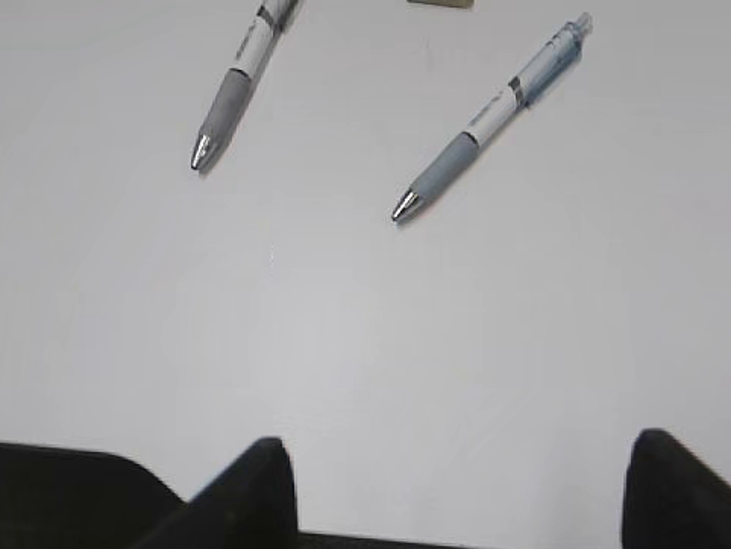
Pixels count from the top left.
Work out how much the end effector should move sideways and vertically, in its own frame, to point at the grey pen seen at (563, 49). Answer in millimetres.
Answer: right by 55, then up by 50
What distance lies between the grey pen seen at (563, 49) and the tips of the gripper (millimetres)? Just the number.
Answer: 297
